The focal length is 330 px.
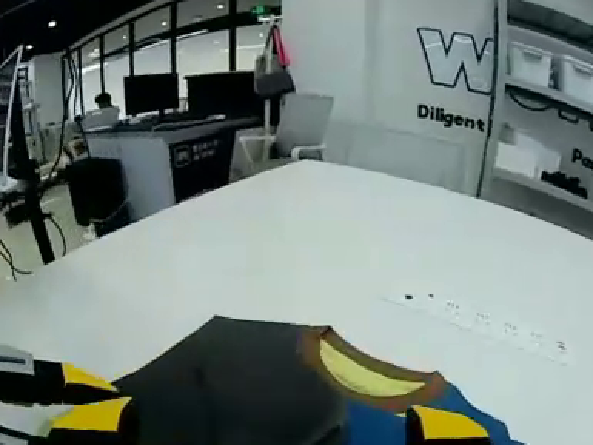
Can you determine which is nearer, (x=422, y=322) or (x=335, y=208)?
(x=422, y=322)

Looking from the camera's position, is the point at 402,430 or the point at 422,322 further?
the point at 422,322

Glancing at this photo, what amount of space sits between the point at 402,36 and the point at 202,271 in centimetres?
240.0

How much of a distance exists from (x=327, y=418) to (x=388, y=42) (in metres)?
2.537

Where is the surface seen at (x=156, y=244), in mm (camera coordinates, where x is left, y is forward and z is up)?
(228, 497, -32)

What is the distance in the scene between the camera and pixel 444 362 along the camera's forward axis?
0.912ft

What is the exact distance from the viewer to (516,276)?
16.94 inches

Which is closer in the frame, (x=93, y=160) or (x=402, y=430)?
(x=402, y=430)

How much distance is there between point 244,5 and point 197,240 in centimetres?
358.0

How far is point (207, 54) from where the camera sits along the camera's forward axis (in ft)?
11.345

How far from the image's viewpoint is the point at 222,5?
3137mm

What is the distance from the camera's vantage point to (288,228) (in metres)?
0.560

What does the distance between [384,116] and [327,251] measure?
7.076 feet

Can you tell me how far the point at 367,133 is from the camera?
110.6 cm

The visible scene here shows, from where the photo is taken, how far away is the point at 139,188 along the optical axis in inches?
82.80

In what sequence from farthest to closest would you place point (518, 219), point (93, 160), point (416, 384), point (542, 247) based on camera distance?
point (93, 160) → point (518, 219) → point (542, 247) → point (416, 384)

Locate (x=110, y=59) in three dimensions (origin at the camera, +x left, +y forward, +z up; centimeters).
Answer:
(282.6, 407.4, 270.0)

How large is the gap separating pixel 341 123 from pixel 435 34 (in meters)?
1.592

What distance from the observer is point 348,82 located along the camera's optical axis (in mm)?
2282

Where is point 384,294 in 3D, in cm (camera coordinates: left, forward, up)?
(-11.0, 38.6, -8.7)

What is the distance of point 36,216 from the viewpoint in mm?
600

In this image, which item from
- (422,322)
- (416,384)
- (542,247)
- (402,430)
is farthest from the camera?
(542,247)

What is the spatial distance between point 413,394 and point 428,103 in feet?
7.729
